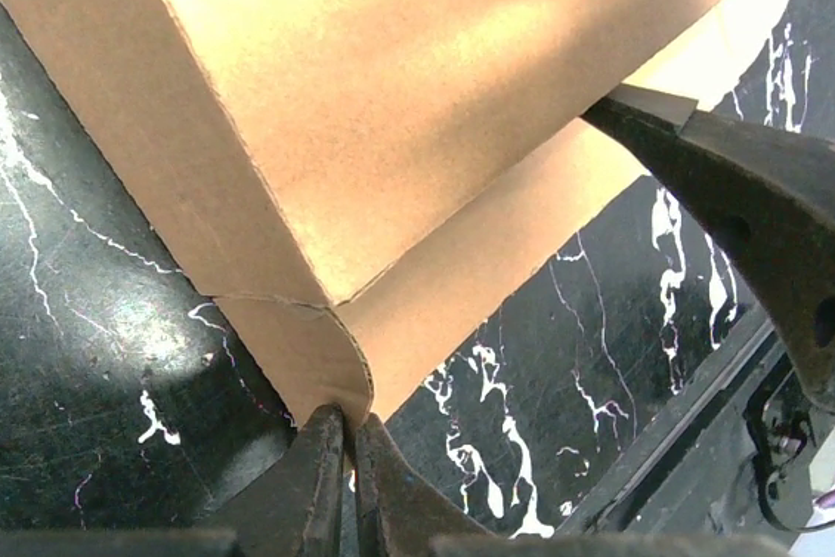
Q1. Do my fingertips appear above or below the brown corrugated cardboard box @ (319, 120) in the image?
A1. below

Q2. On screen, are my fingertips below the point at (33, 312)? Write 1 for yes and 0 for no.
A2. 1

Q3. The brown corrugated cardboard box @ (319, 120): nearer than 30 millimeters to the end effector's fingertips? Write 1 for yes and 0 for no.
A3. 0

